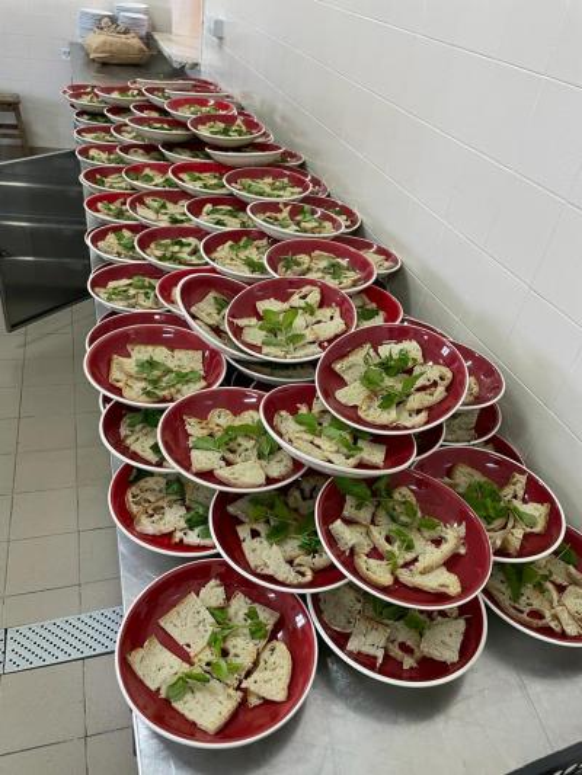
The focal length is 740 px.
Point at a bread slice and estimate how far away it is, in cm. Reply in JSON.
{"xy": [208, 705], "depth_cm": 81.7}
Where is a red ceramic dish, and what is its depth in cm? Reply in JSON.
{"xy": [243, 716], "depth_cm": 82.1}
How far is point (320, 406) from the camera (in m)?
1.032
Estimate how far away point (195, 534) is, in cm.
97.8
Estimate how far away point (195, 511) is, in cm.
100.8
